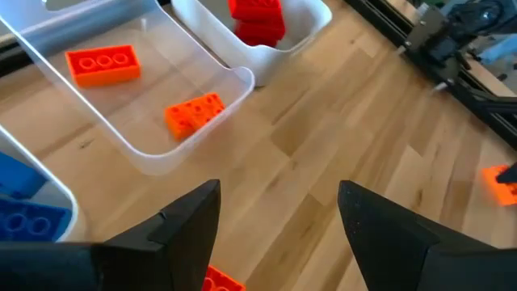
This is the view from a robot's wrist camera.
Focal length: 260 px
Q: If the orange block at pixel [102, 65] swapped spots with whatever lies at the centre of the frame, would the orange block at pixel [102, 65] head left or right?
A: Right
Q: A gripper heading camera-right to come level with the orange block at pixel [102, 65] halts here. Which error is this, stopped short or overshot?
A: Overshot
